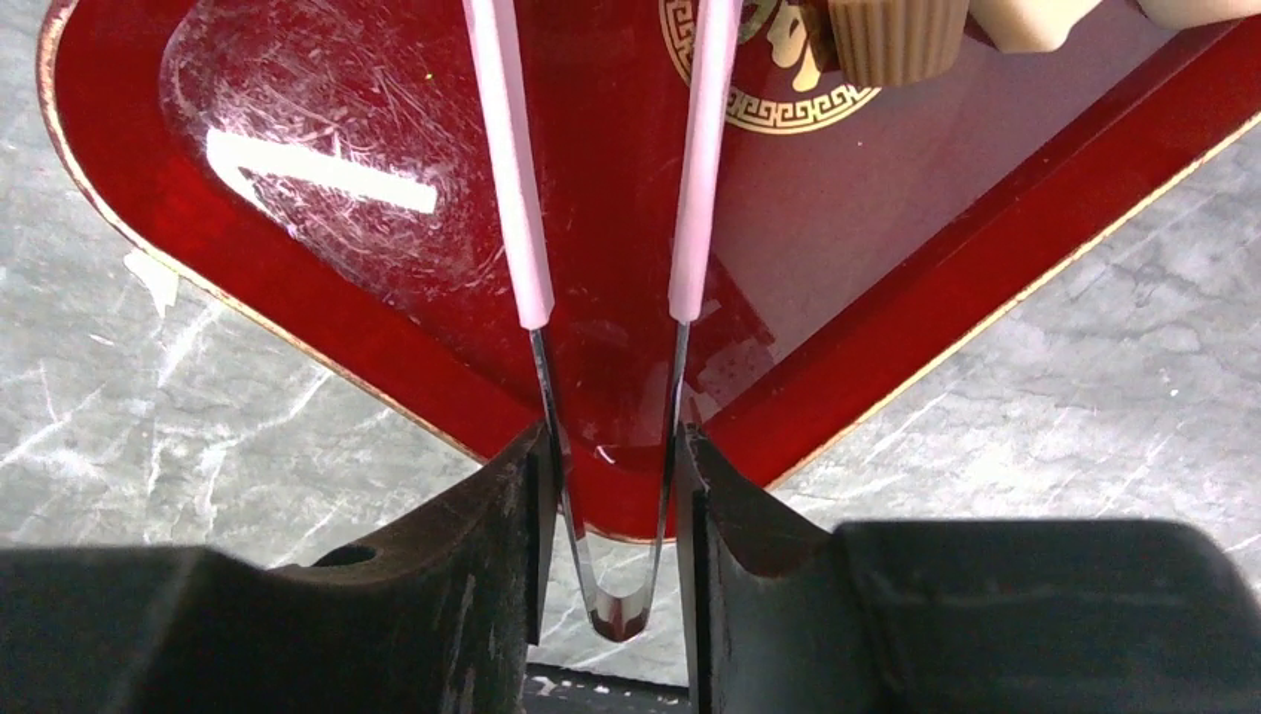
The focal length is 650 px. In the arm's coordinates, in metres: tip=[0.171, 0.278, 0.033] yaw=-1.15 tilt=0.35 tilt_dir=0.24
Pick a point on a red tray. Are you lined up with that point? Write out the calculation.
Red tray: pixel (916, 197)
Spot straight below the gripper: (614, 382)
Offset right in the image ≈ 0.073 m
Offset up in the image ≈ 0.047 m
Image right, in the arm's axes = (cos(yaw), sin(yaw)) = (cos(-1.15), sin(-1.15)) = (0.408, -0.913)
Image up, in the arm's axes = (-sin(yaw), cos(yaw)) = (0.913, 0.408)
Move = offset right × image right + offset up × image up = 0.073 × (0.408, -0.913) + 0.047 × (0.913, 0.408) = (0.073, -0.047) m
Target = tip + move = (0.171, 0.278) + (0.073, -0.047) = (0.244, 0.231) m
Distance to move = √(0.073² + (-0.047)²) = 0.087 m
Lined up (within 0.02 m)? 0.087 ≥ 0.02, so no
